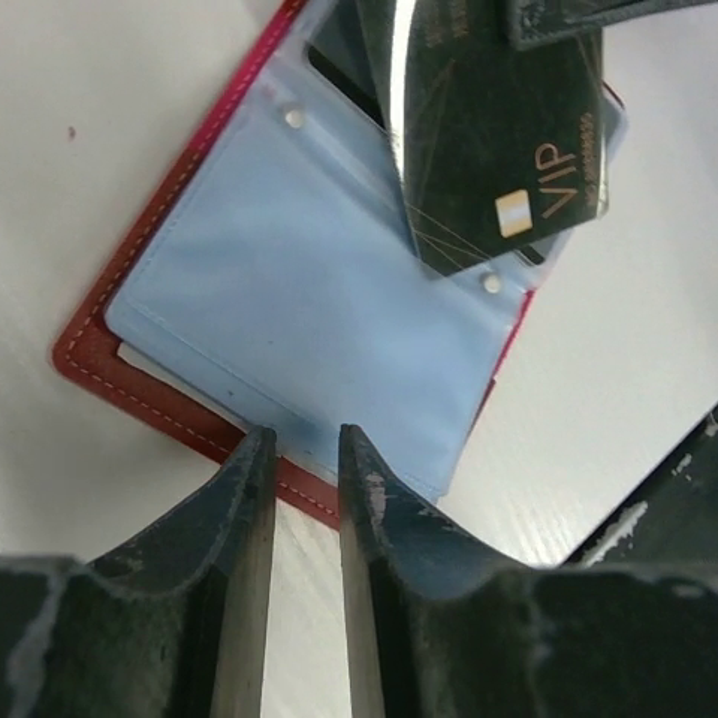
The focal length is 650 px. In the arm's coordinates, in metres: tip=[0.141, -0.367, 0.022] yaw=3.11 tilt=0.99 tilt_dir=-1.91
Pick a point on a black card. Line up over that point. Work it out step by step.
Black card: pixel (491, 105)
Where the gripper would land: (295, 439)
Error right in the picture ≈ 0.041 m
Error up in the picture ≈ 0.079 m
Picture right, in the arm's axes = (cos(yaw), sin(yaw)) = (cos(3.11), sin(3.11)) = (-1.000, 0.032)
Picture up, in the arm's axes = (-sin(yaw), cos(yaw)) = (-0.032, -1.000)
Move = error right · picture right + error up · picture up = 0.041 · (-1.000, 0.032) + 0.079 · (-0.032, -1.000) = (-0.044, -0.078) m
New position = tip + move = (0.141, -0.367) + (-0.044, -0.078) = (0.097, -0.445) m
Distance to move = √((-0.044)² + (-0.078)²) = 0.090 m
Lined up before the move (within 0.02 m)? 0.090 ≥ 0.02, so no
